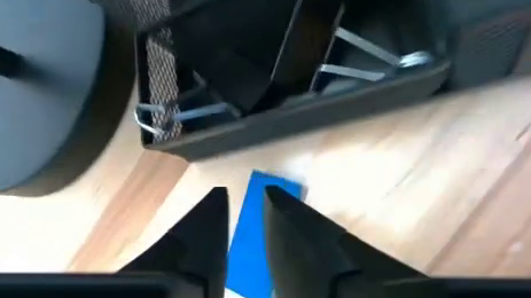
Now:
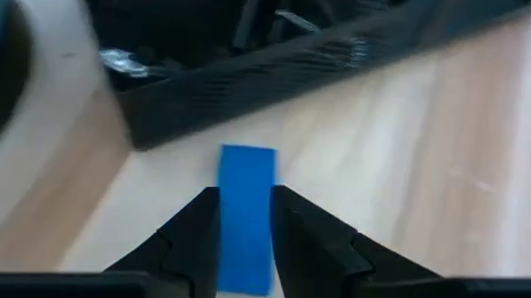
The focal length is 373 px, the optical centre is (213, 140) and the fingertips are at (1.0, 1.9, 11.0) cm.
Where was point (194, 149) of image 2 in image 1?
[232, 167]
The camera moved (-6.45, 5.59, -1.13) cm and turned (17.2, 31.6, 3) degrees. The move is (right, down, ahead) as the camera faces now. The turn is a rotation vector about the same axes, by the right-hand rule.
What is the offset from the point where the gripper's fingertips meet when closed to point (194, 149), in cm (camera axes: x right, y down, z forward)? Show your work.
In image 1: (232, 167)
Lens distortion: small
With the camera's turn undone = (232, 167) rotated by (-17.2, -31.6, -3) degrees = (5, 307)
Parallax in x = 5 - 194 = -189 px
Pixels from centre = 5 - 213 = -208 px
Depth = (focal length × move right - pixels from centre × move ahead) / parallax = (373 × (-6.45) - (-208) × (-1.13)) / (-189) = (-2405.85 - 235.04) / (-189) = -2640.89 / (-189) = 14.0 cm
Right of the camera = (x - centre x) × depth / focal length = (194 - 213) × 14.0 / 373 = -0.7 cm
Down from the camera = (y - centre y) × depth / focal length = (149 - 140) × 14.0 / 373 = 0.3 cm
From the fingertips = (right, down, depth) - fingertips = (-0.7, 0.3, 14.0) - (1.0, 1.9, 11.0) = (-1.7, -1.6, 3.0) cm
Between the fingers? no
